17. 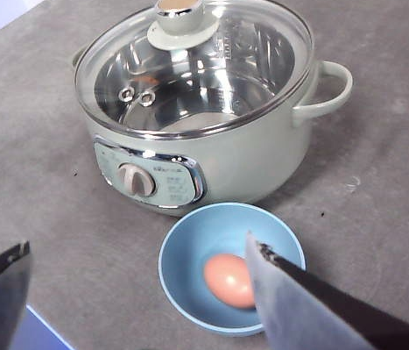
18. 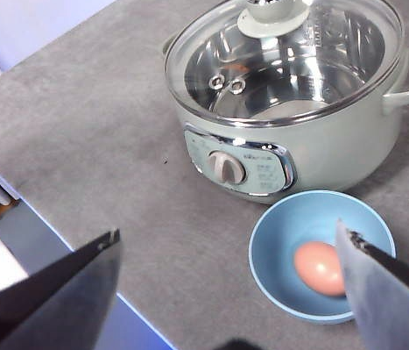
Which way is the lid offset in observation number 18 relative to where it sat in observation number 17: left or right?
right
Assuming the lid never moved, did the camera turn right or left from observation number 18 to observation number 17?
right
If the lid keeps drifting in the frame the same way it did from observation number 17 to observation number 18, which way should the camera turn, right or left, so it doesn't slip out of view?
right
